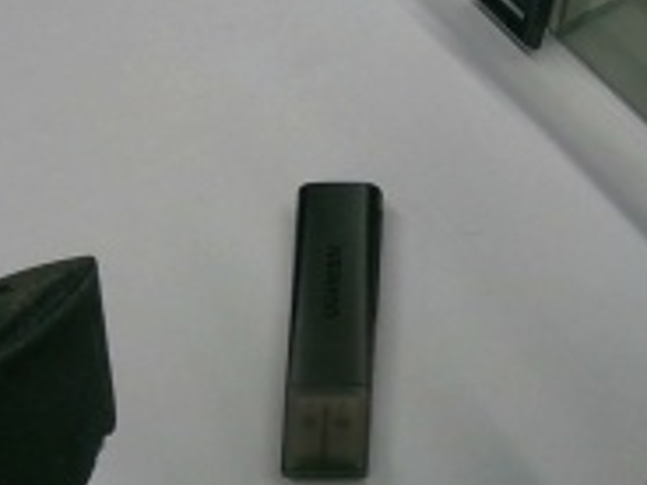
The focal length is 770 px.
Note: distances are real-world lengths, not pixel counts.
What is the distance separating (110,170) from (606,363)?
121mm

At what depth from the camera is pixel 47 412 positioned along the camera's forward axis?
7.6 cm

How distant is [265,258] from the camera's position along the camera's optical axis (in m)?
0.171

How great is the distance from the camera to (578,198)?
169 mm

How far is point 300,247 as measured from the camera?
16.1 cm

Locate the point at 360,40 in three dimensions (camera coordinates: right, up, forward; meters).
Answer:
(0.010, 0.053, 0.199)

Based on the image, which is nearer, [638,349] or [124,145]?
[638,349]

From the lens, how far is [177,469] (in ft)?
0.495

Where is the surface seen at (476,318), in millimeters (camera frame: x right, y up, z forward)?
(32, -16, 158)

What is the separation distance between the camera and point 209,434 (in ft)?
0.503

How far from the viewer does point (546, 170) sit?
17.4 centimetres

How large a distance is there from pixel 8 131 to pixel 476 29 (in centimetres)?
12.0

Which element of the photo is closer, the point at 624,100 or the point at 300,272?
the point at 300,272

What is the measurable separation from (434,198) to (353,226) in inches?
0.94

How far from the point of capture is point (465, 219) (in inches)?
6.68

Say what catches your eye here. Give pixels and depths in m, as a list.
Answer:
- small black stick (332, 328): 0.151 m

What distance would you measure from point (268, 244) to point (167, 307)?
0.083 ft

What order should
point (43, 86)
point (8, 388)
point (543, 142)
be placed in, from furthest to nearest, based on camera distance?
point (43, 86) → point (543, 142) → point (8, 388)
